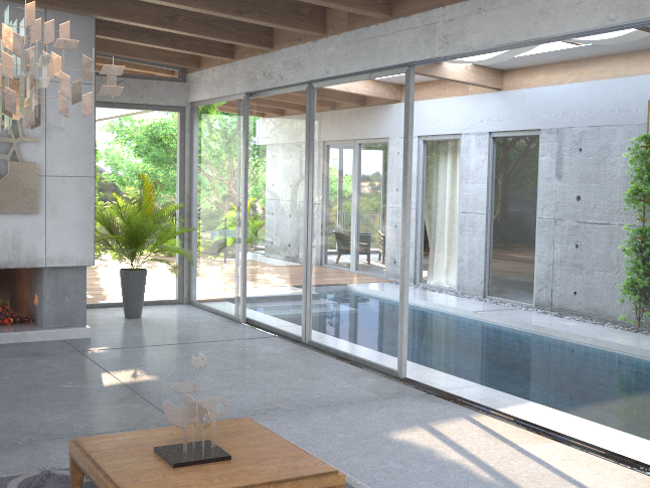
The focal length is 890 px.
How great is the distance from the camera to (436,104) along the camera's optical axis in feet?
46.9

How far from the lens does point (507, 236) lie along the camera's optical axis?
1294 cm

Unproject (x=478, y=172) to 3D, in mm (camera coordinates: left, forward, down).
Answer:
(-2308, 13385, -1074)

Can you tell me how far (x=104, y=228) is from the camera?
11.7 m

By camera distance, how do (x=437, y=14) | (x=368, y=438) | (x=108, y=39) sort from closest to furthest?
(x=368, y=438)
(x=437, y=14)
(x=108, y=39)

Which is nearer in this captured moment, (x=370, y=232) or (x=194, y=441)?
(x=194, y=441)

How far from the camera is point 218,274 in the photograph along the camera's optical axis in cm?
1133

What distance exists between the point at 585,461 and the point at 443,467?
934mm

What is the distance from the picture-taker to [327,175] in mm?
8990

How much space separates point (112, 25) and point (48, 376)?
4181 mm

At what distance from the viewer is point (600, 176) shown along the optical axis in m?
11.3

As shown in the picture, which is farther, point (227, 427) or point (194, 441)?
point (227, 427)

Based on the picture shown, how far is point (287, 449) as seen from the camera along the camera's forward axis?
4.59 meters

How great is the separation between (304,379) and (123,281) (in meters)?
3.87

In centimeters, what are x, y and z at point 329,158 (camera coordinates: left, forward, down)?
(-5, 894, -86)

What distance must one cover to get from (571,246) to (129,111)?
19.9ft

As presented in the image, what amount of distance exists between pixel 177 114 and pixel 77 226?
10.3 ft

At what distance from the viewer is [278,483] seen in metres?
4.12

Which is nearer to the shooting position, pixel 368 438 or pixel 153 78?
pixel 368 438

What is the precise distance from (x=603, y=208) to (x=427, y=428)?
19.4 feet

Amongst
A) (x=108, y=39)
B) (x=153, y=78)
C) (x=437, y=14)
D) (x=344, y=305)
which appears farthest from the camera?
(x=153, y=78)

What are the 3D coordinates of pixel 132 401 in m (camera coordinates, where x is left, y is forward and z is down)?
(1.48, 6.88, 1.21)

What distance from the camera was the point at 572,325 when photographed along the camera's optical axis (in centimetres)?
1094
